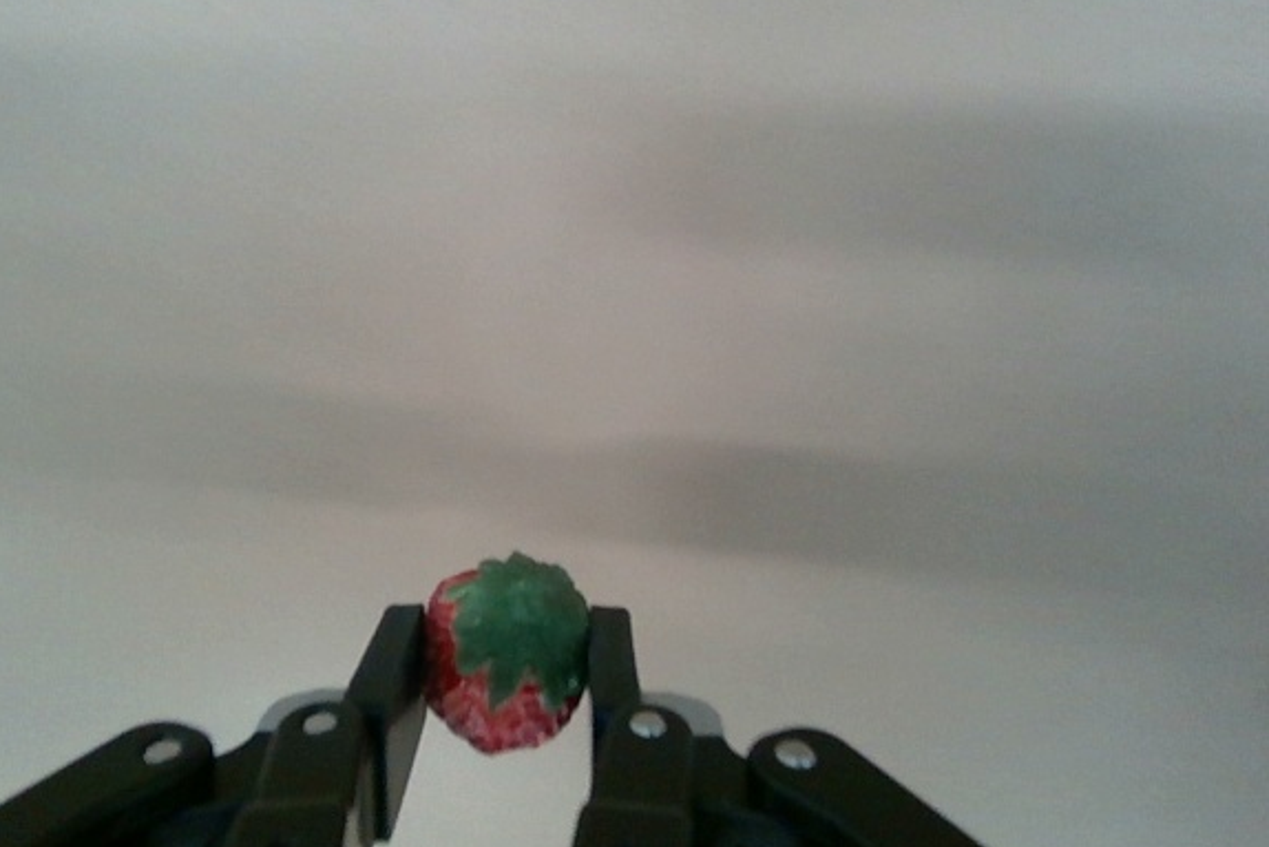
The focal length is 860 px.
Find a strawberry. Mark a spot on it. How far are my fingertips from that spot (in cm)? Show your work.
Where the fingertips would meet: at (510, 657), depth ≈ 16.4 cm
Strawberry: at (505, 624), depth ≈ 14.0 cm
Forward = object depth − fingertip depth = 14.0 − 16.4 = -2.4 cm
Right of the fingertips ≈ 0.1 cm
Down from the fingertips ≈ -1.4 cm
Total distance = √(forward² + right² + down²) = √((-2.4)² + 0.1² + (-1.4)²) = 2.8 cm
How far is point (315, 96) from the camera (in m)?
0.219
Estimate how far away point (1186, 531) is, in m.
0.233
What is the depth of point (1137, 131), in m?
0.198
